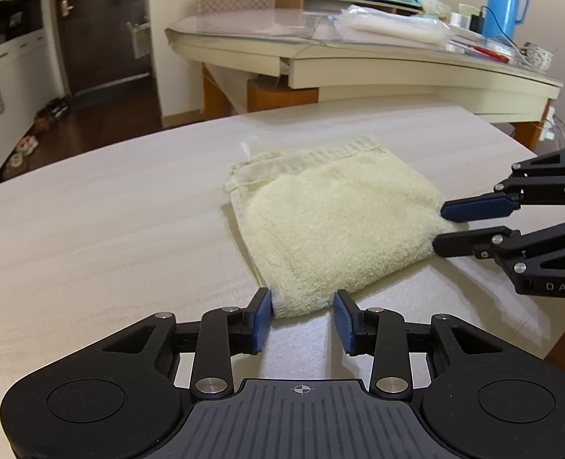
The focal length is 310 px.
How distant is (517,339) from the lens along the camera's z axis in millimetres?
140

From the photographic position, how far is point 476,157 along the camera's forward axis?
0.978 feet

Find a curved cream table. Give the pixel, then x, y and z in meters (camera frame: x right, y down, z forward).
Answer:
[341, 58], at (0.073, -0.219, 0.345)

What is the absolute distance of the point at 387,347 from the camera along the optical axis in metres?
0.082

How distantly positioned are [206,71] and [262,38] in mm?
656

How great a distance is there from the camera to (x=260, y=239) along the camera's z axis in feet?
0.635

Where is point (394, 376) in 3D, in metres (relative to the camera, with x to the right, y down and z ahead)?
(0.025, 0.034, 0.062)

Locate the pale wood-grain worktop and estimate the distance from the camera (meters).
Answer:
(95, 230), 0.213 meters

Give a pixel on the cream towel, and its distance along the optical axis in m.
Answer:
[334, 218], 0.201 m

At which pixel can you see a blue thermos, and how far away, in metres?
(506,0), 0.602 metres

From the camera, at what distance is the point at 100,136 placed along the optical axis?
1753mm

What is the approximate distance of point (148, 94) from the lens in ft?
7.513

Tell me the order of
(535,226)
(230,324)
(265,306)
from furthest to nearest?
(535,226) > (265,306) > (230,324)

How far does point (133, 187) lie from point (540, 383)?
0.968 ft

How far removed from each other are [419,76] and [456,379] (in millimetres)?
482

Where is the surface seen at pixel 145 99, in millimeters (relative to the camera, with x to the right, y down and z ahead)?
(-1162, -1076, 2225)

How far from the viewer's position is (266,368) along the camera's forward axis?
142mm

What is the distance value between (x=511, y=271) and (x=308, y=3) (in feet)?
5.893

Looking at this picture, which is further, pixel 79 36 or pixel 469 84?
pixel 79 36

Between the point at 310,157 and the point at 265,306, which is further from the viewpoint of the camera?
the point at 310,157

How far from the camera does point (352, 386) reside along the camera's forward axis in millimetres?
55
